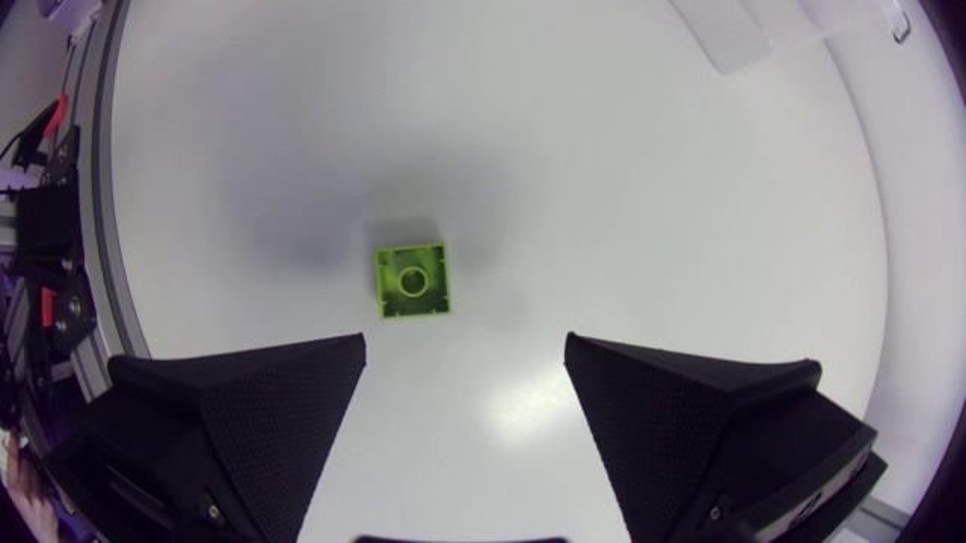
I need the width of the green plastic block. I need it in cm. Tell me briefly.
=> About 3.3 centimeters, judging by the image.
